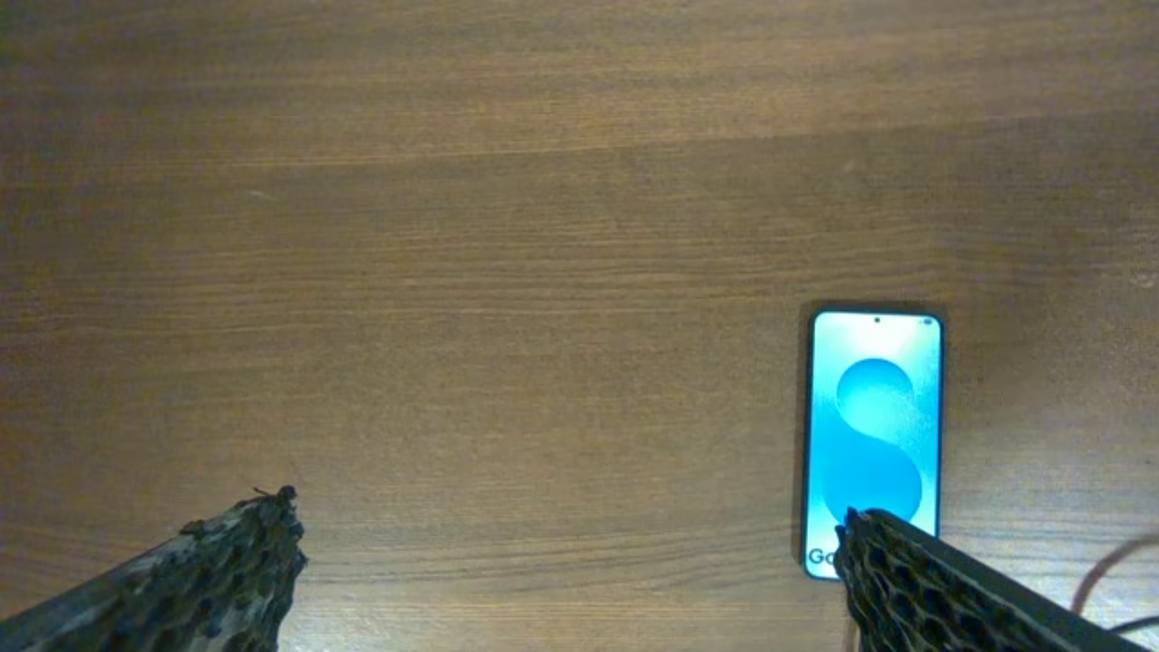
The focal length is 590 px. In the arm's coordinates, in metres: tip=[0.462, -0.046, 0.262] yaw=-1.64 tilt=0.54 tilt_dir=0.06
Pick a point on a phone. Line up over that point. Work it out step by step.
Phone: at (875, 350)
Where the gripper would land: (611, 417)
Error right in the picture ~ 0.155 m
Error up in the picture ~ 0.042 m
Picture right, in the arm's axes = (cos(yaw), sin(yaw)) = (cos(-1.64), sin(-1.64)) = (-0.069, -0.998)
Picture up, in the arm's axes = (-sin(yaw), cos(yaw)) = (0.998, -0.069)
Move = error right * picture right + error up * picture up = 0.155 * (-0.069, -0.998) + 0.042 * (0.998, -0.069) = (0.031, -0.158) m
Goal = tip + move = (0.462, -0.046) + (0.031, -0.158) = (0.493, -0.204) m
Distance to move = sqrt(0.031**2 + (-0.158)**2) = 0.161 m
Lined up to begin with (within 0.02 m)? 0.161 >= 0.02, so no
